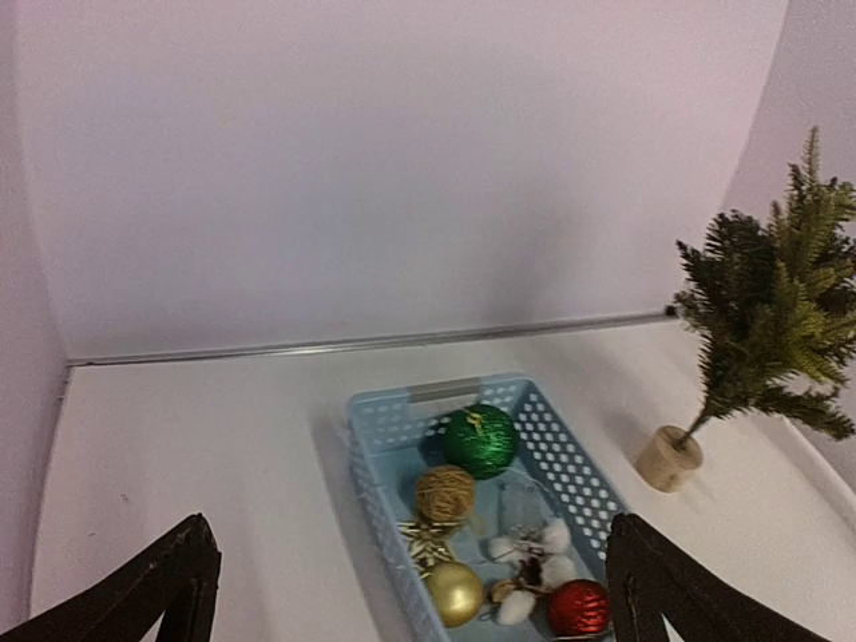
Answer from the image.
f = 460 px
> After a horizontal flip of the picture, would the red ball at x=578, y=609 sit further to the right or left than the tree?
right
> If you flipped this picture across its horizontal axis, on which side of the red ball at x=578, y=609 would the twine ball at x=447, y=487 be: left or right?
left
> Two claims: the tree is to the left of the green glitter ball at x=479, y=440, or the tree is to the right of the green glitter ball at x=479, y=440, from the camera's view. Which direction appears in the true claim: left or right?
right
